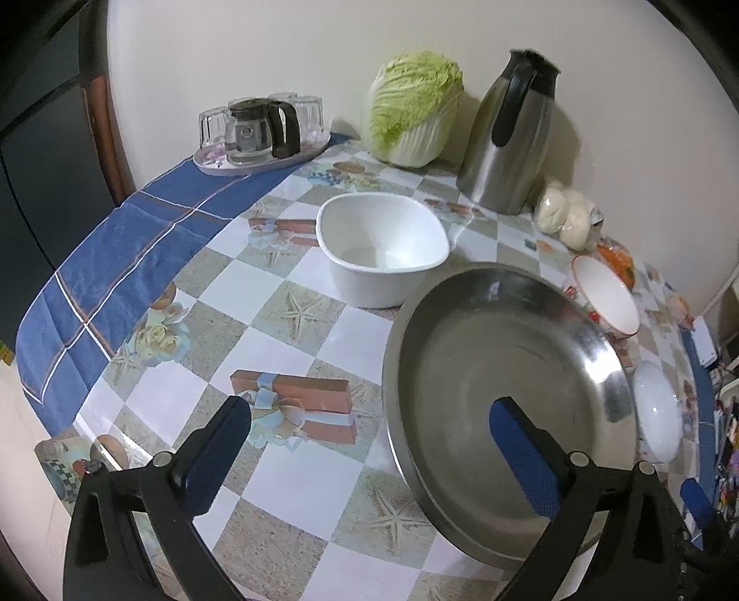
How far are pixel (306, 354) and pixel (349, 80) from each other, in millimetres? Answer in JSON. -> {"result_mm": 540}
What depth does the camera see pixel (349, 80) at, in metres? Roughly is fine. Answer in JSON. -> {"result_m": 0.42}
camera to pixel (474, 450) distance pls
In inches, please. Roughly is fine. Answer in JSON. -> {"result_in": 6}
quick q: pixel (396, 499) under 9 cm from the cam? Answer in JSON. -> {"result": false}
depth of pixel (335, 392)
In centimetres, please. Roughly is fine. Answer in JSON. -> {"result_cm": 20}
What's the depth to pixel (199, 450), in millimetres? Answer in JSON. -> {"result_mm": 66}
